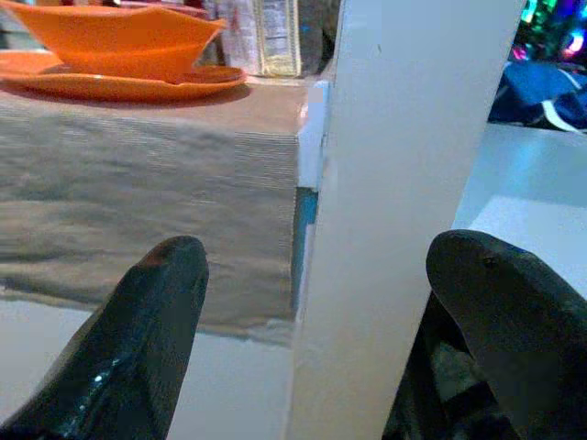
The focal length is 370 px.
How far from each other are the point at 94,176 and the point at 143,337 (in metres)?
0.240

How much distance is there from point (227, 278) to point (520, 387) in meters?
0.247

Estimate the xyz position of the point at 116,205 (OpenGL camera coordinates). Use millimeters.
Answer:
(-130, 8, -276)

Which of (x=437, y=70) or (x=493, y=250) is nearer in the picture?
(x=493, y=250)

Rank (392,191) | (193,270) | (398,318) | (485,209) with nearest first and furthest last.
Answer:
(193,270), (392,191), (398,318), (485,209)

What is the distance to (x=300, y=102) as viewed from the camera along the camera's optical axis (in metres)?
0.334

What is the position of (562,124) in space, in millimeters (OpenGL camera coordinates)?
(613, 210, -827)

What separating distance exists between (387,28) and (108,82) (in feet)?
0.605

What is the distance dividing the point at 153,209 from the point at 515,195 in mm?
372

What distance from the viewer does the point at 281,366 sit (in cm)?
34.9

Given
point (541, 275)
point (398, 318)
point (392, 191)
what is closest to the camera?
point (541, 275)

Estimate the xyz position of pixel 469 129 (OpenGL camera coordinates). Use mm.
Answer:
(106, 52, -218)

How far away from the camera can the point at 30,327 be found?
379mm

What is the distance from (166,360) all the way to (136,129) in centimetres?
21.1

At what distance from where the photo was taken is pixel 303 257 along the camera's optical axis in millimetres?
278

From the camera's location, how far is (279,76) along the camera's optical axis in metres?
0.554

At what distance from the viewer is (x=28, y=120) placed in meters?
0.252

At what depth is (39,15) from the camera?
10.38 inches

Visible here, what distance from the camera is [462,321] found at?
0.291ft

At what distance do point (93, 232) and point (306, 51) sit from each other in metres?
0.430

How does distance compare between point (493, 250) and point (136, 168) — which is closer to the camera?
point (493, 250)

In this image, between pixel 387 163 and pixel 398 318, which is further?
pixel 398 318

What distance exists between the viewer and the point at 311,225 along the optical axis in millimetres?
264
